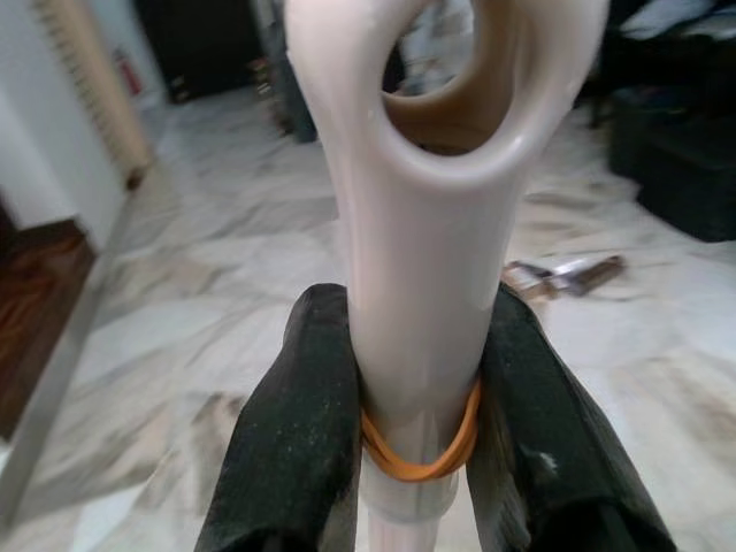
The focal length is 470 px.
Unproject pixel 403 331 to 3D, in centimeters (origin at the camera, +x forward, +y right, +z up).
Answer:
(6.2, 0.4, -0.8)

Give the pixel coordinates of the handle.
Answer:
(424, 229)

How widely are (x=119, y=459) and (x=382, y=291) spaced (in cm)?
122.8

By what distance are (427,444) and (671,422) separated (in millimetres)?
1069

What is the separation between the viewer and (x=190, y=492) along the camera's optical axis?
0.966 m

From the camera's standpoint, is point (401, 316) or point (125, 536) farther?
point (125, 536)

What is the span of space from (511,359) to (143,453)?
120.1 centimetres

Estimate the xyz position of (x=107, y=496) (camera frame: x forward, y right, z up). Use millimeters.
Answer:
(986, -565, -473)

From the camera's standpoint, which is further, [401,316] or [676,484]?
[676,484]

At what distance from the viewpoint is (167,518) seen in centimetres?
92.7

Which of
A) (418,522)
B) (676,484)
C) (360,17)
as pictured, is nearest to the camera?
(360,17)

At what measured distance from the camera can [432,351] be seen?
64 mm

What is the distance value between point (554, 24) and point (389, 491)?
8.3 cm

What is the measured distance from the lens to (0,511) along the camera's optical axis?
95.1cm

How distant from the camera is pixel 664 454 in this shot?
0.887 meters

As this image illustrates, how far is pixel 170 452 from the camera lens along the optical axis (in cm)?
105.1

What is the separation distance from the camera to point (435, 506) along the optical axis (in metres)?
0.105

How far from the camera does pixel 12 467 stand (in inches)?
39.56
